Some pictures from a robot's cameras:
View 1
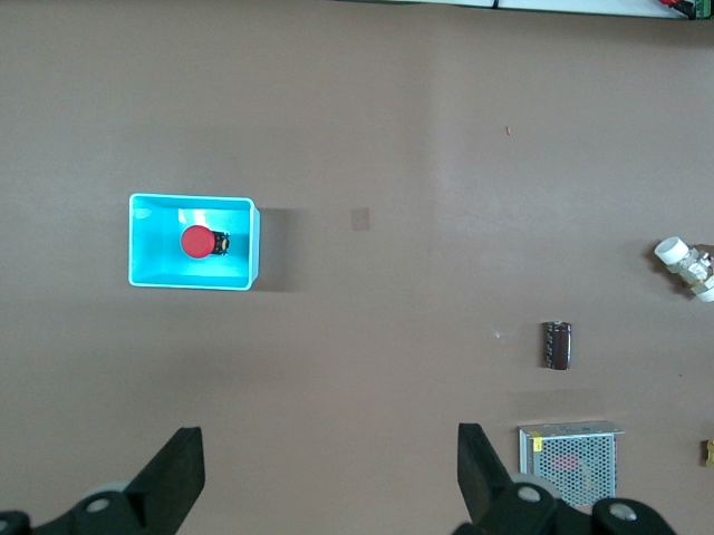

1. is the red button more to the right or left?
left
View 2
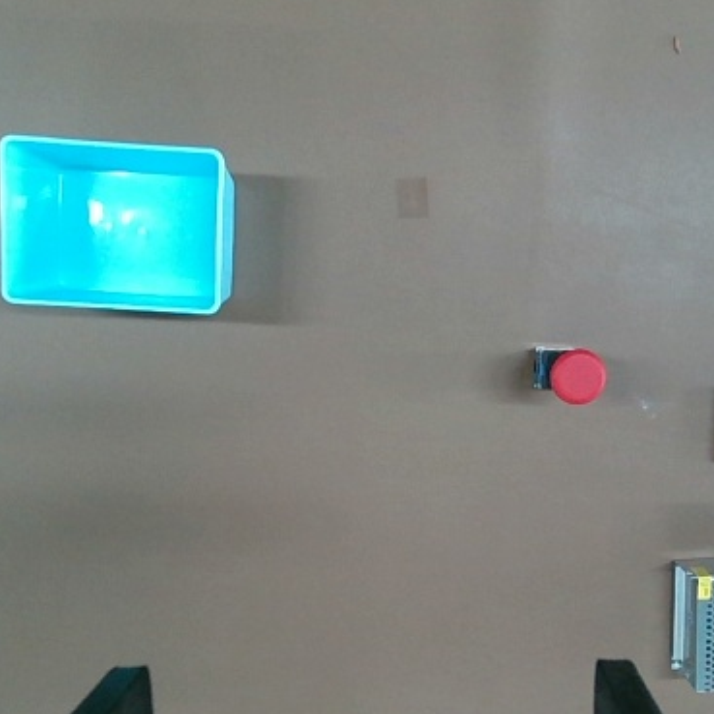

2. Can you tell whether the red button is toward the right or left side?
right
